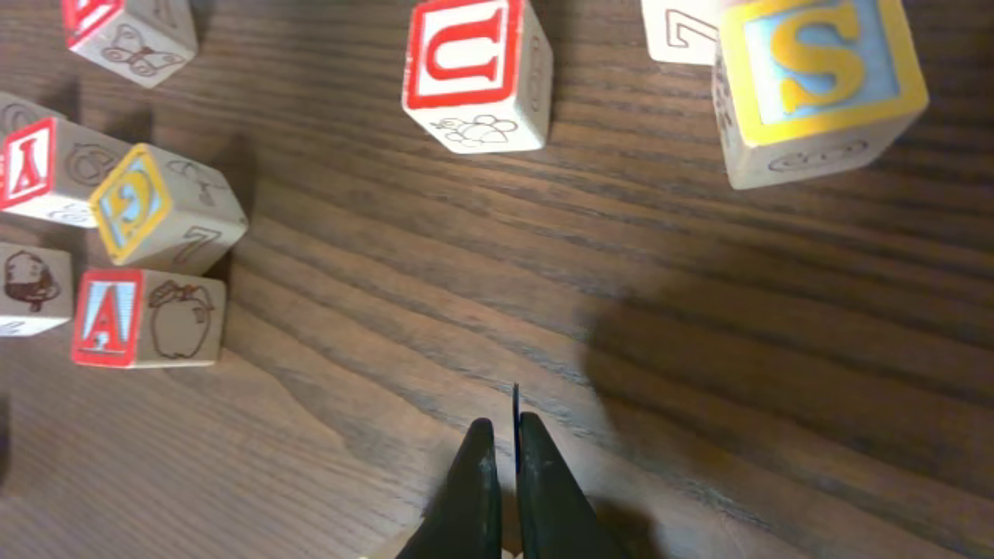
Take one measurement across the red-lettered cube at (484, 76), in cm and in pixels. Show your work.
Actual size ≈ 4.0 cm
Edges: (406, 76), (552, 76)
Size in pixels = 552 - 406 = 146 px
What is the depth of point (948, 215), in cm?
10.8
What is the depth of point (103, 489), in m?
0.189
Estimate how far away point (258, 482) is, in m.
0.164
